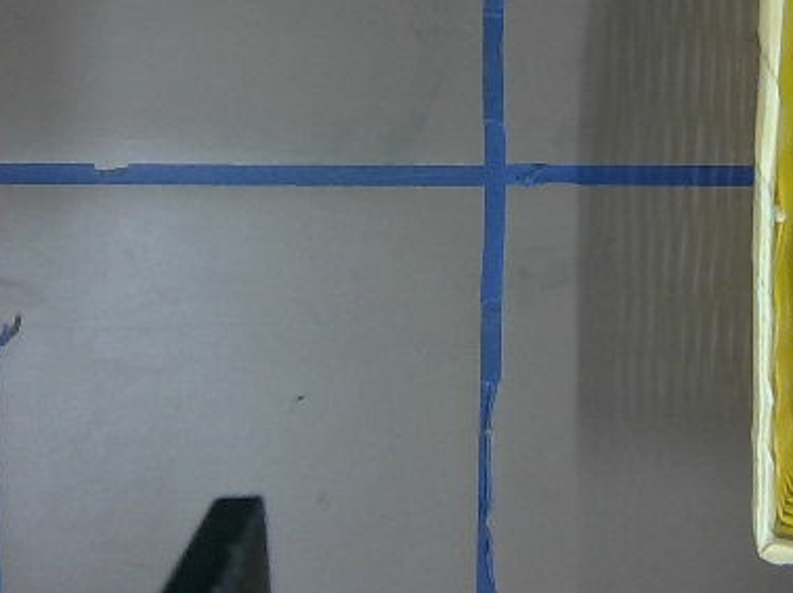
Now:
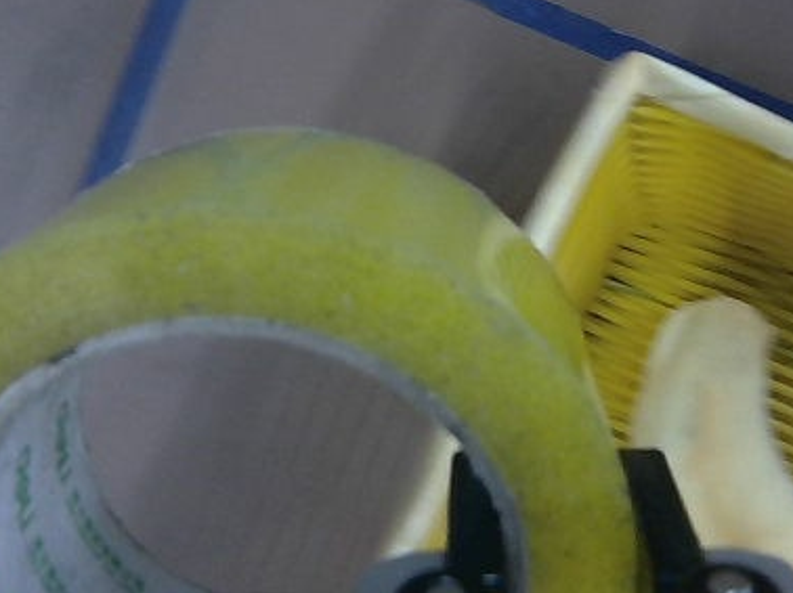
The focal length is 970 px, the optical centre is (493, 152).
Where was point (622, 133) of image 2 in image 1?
out of view
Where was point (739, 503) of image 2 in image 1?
out of view
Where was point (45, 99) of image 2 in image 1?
out of view
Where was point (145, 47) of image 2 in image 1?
out of view
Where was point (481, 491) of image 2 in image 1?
on the gripper
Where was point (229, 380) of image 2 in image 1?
out of view
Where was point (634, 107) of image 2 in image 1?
out of view
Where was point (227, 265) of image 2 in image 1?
out of view
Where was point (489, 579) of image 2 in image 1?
on the gripper
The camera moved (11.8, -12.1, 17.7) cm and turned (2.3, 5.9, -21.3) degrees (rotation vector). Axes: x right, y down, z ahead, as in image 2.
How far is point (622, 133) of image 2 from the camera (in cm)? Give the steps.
Same point in image 1: out of view, so can't triangulate
Depth by eye ≈ 25.0 cm
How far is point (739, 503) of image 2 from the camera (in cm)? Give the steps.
Same point in image 1: out of view, so can't triangulate
Depth by eye ≈ 27.0 cm
